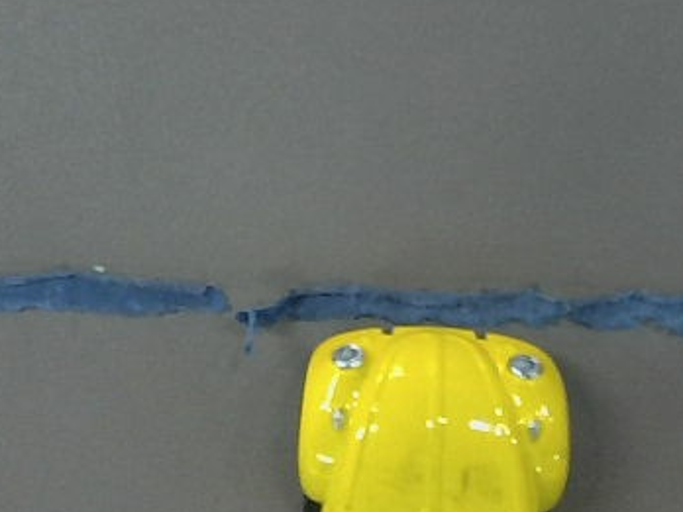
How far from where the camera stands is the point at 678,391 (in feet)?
0.58

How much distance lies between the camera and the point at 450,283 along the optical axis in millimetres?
180

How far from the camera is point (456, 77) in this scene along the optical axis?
179 millimetres

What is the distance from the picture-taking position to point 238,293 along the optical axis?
0.604ft

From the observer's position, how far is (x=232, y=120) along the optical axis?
7.21 inches

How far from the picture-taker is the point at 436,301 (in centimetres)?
18.1

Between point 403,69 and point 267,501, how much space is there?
0.09 meters

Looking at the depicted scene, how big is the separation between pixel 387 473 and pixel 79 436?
7.3 cm

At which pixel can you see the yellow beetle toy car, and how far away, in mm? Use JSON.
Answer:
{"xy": [434, 493], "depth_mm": 145}

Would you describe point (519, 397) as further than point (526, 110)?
No

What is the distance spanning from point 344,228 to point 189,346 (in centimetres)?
3.9

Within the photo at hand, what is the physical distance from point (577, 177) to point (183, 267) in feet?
0.26

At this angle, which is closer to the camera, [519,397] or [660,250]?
[519,397]

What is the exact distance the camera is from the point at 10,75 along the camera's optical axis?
0.613 feet

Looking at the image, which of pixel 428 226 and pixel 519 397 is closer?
pixel 519 397

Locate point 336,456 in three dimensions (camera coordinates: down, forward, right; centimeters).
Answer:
(3.3, 15.4, -0.1)

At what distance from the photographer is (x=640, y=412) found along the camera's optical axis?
178 millimetres

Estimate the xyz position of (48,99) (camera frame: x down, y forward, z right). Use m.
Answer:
(-0.032, 0.186, -0.060)
